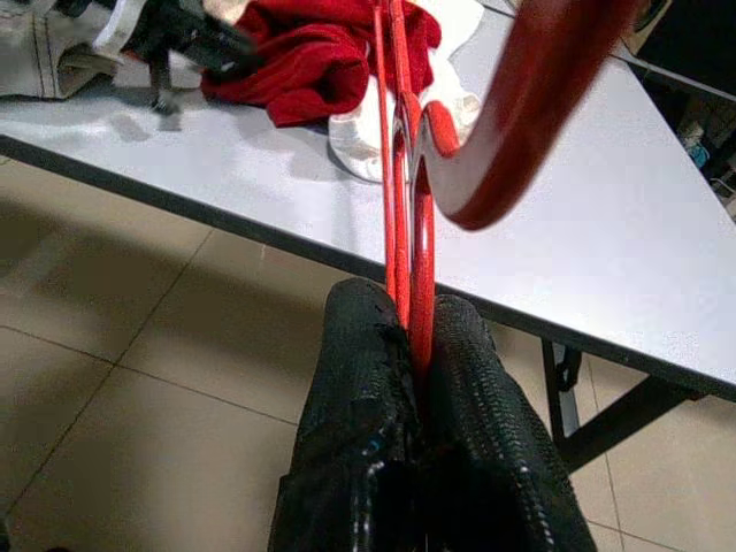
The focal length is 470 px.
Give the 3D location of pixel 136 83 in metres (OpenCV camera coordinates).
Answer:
(-0.170, -0.140, 0.342)

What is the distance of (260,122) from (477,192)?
32.9cm

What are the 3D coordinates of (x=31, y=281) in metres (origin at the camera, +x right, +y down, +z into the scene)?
(-0.697, 0.017, 0.967)

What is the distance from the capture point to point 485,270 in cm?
31.6

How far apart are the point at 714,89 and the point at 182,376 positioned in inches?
44.67

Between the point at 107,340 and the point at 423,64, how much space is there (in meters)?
0.840

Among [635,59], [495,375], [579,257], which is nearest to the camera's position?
[495,375]

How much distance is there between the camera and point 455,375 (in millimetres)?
63

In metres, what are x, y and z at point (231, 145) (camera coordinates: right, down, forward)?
(-0.095, -0.090, 0.327)

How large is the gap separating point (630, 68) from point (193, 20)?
2.702 feet

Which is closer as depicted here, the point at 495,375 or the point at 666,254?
the point at 495,375

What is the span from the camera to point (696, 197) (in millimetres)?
493

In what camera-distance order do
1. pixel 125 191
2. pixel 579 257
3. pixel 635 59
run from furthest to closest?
pixel 635 59 → pixel 579 257 → pixel 125 191

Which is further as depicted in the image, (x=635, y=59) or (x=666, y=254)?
(x=635, y=59)

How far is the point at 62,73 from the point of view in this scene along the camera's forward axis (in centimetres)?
30.4

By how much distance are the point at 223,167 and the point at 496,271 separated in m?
0.197

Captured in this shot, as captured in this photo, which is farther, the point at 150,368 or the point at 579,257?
the point at 150,368

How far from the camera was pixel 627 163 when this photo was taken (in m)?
0.499

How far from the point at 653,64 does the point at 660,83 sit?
0.036 m

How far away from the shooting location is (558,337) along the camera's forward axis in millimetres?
307

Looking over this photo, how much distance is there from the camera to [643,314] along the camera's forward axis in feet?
1.089

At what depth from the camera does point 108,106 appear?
0.316 m

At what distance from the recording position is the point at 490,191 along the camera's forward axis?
0.184ft
